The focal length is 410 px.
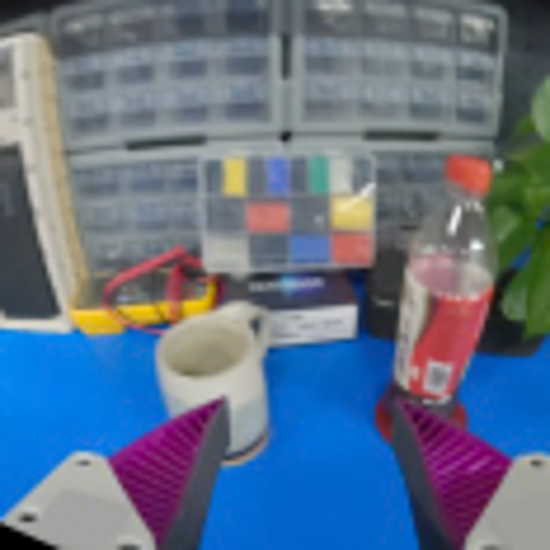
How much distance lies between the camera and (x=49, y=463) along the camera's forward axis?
0.987 feet

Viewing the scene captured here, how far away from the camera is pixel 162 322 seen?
0.45 metres

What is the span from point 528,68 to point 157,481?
78.4cm

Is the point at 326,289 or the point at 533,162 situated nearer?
the point at 533,162

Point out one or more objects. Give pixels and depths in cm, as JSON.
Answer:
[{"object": "blue tabletop", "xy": [298, 472], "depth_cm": 30.9}]

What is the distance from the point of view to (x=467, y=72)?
16.55 inches

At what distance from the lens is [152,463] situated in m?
0.10

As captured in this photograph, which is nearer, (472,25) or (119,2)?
(119,2)

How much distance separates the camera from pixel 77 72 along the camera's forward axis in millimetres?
399

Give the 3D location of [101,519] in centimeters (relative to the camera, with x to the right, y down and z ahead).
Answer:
(-3.9, 5.5, 7.3)

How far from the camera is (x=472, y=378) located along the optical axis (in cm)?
38.3

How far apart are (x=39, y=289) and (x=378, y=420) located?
401mm

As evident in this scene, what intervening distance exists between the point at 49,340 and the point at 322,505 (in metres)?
0.37

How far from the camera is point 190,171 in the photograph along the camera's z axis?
0.47m

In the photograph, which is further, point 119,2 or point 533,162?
point 119,2

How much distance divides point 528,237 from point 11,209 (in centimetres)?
54.2

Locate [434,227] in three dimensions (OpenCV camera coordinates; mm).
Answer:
(104, -30, 252)

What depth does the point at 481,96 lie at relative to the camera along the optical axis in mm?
437
